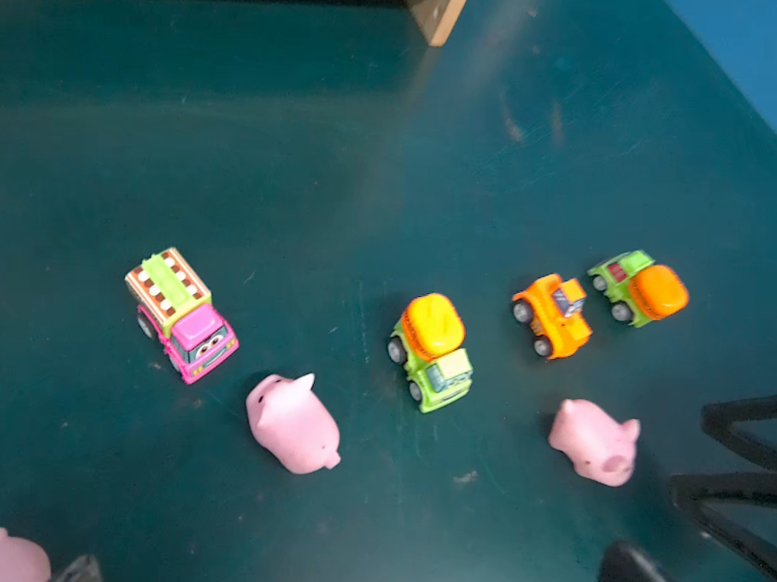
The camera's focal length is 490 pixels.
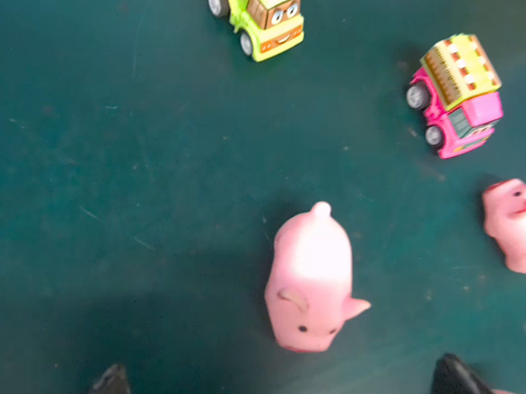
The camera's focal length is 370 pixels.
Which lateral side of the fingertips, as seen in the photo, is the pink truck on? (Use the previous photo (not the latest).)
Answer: left
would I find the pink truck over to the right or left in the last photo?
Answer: right
